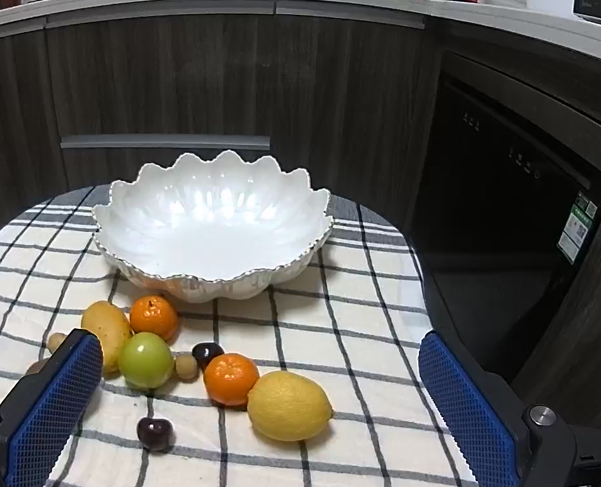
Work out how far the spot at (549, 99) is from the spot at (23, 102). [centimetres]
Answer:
120.0 centimetres.
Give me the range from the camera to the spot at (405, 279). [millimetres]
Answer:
475 millimetres.
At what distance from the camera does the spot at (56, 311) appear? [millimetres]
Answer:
372 millimetres.
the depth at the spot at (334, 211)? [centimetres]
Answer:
59.4 centimetres.
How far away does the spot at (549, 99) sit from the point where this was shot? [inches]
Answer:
18.2 inches.
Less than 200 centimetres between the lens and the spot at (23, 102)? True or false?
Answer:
True.
